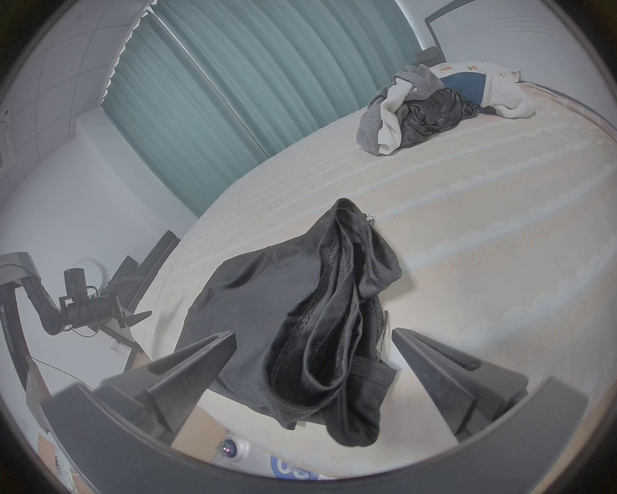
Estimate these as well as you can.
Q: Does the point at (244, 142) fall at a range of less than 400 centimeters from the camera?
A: yep
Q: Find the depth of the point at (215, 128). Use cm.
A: 143 centimeters
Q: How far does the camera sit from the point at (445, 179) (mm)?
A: 173 millimeters
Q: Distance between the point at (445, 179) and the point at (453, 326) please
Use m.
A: 0.18 meters
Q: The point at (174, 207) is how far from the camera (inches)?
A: 83 inches
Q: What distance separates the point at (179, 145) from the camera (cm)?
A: 155 centimeters
